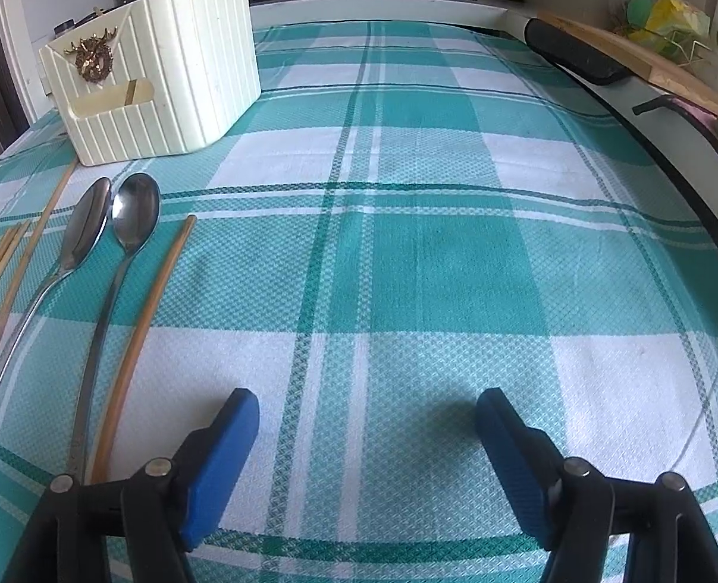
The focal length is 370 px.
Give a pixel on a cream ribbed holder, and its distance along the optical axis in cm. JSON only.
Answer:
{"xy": [163, 69], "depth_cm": 18.2}

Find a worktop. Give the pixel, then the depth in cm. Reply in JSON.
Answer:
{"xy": [431, 241], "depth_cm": 16.8}

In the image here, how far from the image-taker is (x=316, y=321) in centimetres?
14.2

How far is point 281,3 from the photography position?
0.501 m

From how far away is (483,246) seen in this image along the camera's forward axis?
0.165 meters

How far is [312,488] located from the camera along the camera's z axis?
0.102 m

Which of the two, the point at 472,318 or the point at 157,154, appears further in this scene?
the point at 157,154

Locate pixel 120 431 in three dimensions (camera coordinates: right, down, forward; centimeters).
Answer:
(-9.2, 5.3, 11.2)

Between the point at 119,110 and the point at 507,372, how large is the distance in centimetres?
29.7

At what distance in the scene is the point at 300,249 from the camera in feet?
0.551

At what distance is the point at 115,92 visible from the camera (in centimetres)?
19.2

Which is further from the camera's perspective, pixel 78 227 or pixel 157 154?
pixel 157 154

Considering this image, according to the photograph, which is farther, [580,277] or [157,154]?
[157,154]

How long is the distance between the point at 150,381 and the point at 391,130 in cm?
21.6

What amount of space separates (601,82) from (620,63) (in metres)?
0.036

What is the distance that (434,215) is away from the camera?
7.10 inches

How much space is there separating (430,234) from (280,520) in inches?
5.41

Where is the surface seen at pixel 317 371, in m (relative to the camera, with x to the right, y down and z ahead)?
(-0.015, 0.029, 0.129)

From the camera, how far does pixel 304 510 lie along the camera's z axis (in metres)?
0.098
